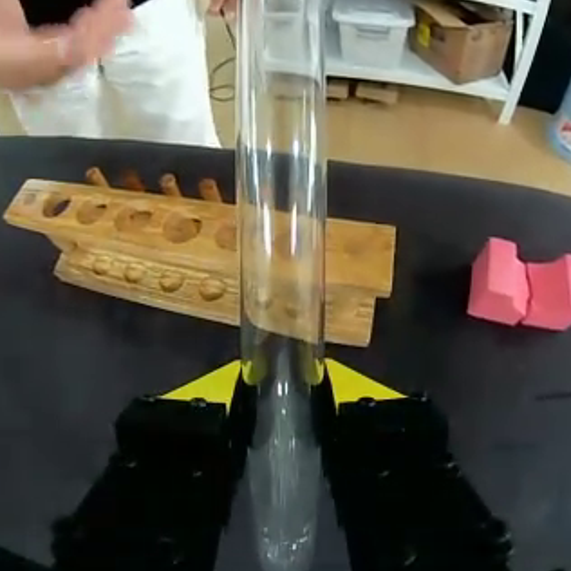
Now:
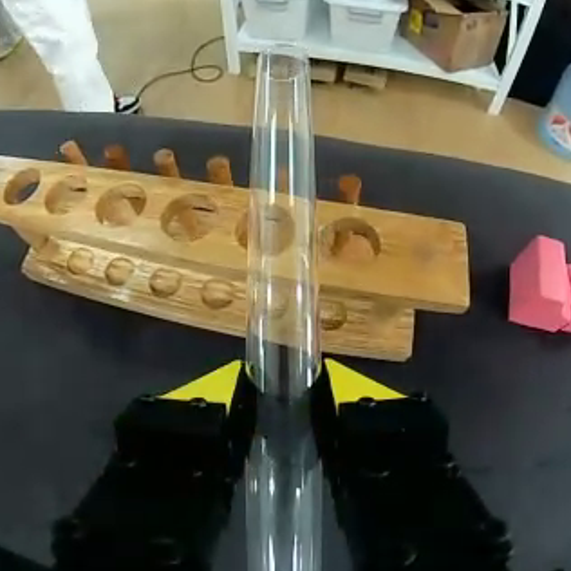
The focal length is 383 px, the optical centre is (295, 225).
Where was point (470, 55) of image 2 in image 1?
[477, 66]
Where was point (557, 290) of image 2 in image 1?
[507, 285]
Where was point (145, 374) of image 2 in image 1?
[154, 355]
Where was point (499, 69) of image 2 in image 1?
[508, 78]
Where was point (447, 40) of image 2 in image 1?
[454, 53]
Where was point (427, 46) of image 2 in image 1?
[435, 59]
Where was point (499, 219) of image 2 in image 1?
[470, 225]
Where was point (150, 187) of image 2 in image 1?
[156, 203]
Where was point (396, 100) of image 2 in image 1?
[408, 113]
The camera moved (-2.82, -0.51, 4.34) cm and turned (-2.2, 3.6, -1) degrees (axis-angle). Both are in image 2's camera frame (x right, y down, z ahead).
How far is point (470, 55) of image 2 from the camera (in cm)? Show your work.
In image 1: (477, 66)
Lens distortion: too large to triangulate
Estimated depth ≈ 128.2 cm
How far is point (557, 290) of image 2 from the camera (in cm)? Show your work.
In image 1: (507, 285)
Lens distortion: too large to triangulate
Estimated depth ≈ 17.6 cm
